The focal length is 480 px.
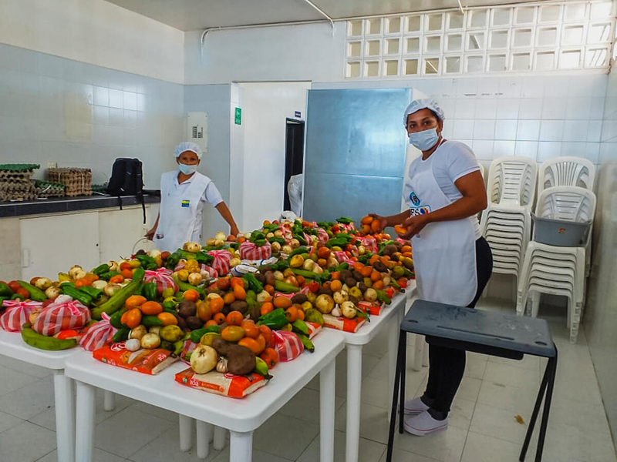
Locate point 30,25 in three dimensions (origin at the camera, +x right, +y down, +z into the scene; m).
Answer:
(-2.47, -1.83, 4.30)

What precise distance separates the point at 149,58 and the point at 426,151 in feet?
14.3

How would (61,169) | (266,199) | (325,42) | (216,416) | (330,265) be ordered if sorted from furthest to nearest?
(266,199)
(325,42)
(61,169)
(330,265)
(216,416)

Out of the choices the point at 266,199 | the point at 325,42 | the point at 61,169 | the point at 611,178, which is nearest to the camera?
the point at 611,178

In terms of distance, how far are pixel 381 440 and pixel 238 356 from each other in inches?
55.2

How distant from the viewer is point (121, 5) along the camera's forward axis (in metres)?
5.11

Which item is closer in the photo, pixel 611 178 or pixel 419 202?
pixel 419 202

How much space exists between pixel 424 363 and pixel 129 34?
15.2ft

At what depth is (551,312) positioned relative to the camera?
452cm

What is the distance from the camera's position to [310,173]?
4809mm

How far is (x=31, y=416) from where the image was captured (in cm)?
243

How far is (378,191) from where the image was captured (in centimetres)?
452

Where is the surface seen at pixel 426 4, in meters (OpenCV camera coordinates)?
(1.13, -2.18, 4.65)

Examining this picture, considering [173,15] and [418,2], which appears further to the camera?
[173,15]

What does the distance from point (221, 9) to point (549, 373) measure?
4.81 m

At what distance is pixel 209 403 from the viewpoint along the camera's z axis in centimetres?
116

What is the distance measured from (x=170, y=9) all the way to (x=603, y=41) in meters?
4.26

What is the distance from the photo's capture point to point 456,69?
5043 mm

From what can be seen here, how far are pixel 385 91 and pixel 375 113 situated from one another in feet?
0.70

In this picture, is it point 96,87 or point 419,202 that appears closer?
point 419,202

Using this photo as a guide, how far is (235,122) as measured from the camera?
604 centimetres

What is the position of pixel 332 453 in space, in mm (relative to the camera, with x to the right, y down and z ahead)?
(87, 801, 1743)

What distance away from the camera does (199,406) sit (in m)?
1.15
